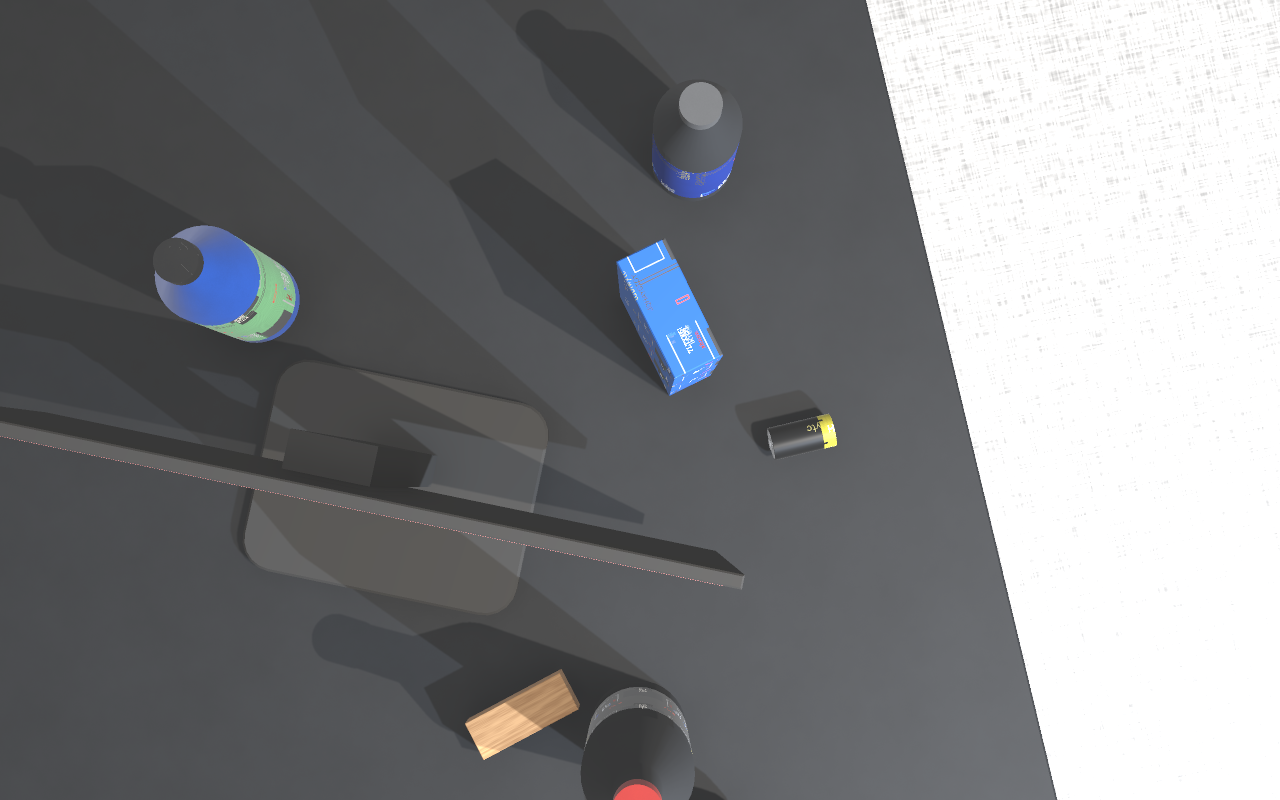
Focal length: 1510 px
What's the distance from my viewpoint to the box at pixel (667,316) in m? Number only. 1.019
When you look at this photo, can you tell me which of the two, the monitor at pixel (379,480) or the battery at pixel (801,436), is positioned farther away from the camera that took it? battery
Guess how far the bottle at pixel (225,284) is from the lens. I need it in m. Number only. 1.042
